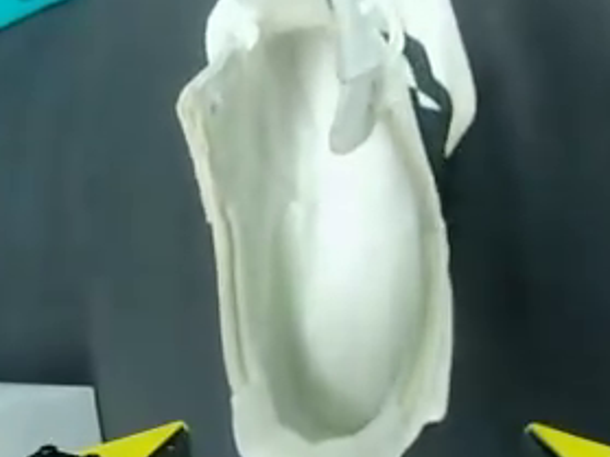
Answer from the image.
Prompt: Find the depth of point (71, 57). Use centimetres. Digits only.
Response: 31.0

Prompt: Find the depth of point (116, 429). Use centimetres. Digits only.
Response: 24.7

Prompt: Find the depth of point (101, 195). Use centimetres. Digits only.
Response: 27.6

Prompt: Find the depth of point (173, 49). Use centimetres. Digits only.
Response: 28.3

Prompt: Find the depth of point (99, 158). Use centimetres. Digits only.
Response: 28.2

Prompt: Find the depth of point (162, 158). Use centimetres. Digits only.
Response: 26.8

